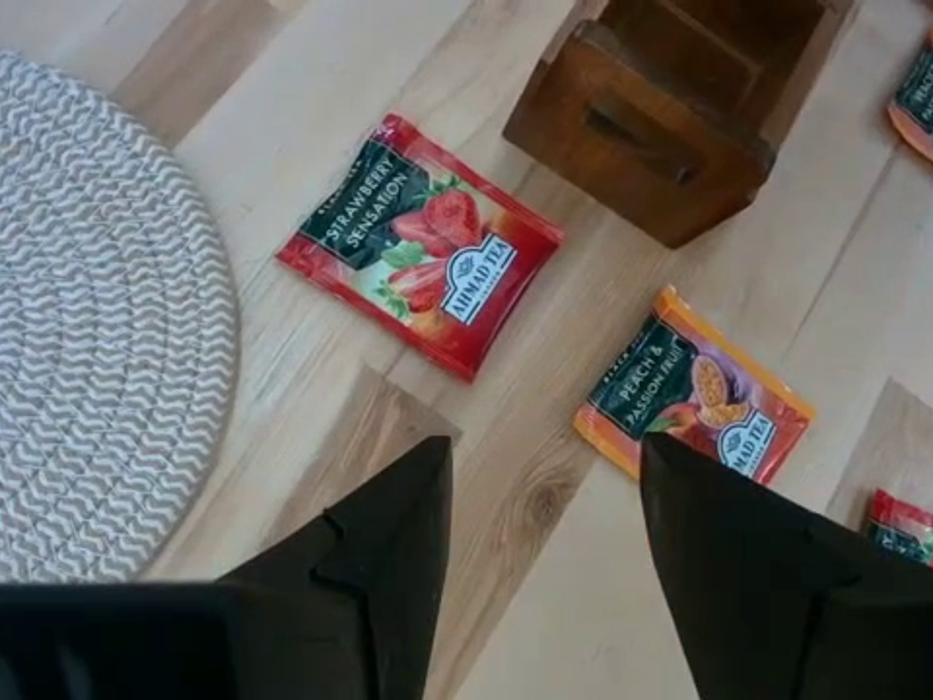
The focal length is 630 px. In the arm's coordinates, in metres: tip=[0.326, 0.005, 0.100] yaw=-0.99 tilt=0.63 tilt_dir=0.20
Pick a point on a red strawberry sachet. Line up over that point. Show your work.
Red strawberry sachet: pixel (422, 244)
Going straight down, the gripper lands at: (443, 484)
Error right in the image: about -0.011 m
Error up in the image: about 0.079 m
Image right, in the arm's axes = (cos(yaw), sin(yaw)) = (cos(-0.99), sin(-0.99)) = (0.549, -0.836)
Image up, in the arm's axes = (-sin(yaw), cos(yaw)) = (0.836, 0.549)
Move = error right * image right + error up * image up = -0.011 * (0.549, -0.836) + 0.079 * (0.836, 0.549) = (0.060, 0.053) m
Target = tip + move = (0.326, 0.005) + (0.060, 0.053) = (0.386, 0.058) m
Length of the move = sqrt(0.060^2 + 0.053^2) = 0.080 m
Already lined up (within 0.02 m)? 0.080 >= 0.02, so no
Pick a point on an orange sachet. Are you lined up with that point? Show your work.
Orange sachet: pixel (694, 399)
Going straight down, the gripper lands at: (443, 484)
Error right in the image: about 0.090 m
Error up in the image: about 0.031 m
Image right, in the arm's axes = (cos(yaw), sin(yaw)) = (cos(-0.99), sin(-0.99)) = (0.549, -0.836)
Image up, in the arm's axes = (-sin(yaw), cos(yaw)) = (0.836, 0.549)
Move = error right * image right + error up * image up = 0.090 * (0.549, -0.836) + 0.031 * (0.836, 0.549) = (0.075, -0.058) m
Target = tip + move = (0.326, 0.005) + (0.075, -0.058) = (0.401, -0.053) m
Length of the move = sqrt(0.075^2 + (-0.058)^2) = 0.095 m
Lined up (within 0.02 m)? 0.095 >= 0.02, so no
